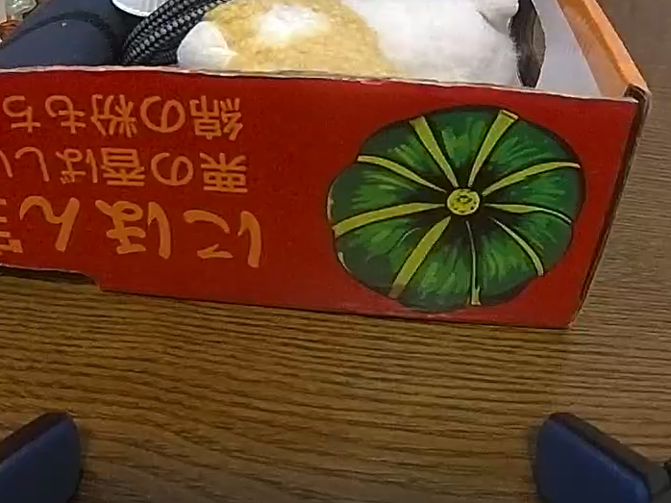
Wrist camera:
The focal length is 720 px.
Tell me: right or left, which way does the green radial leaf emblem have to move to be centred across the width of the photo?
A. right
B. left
B.
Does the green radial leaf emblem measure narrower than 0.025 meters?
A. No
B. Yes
A.
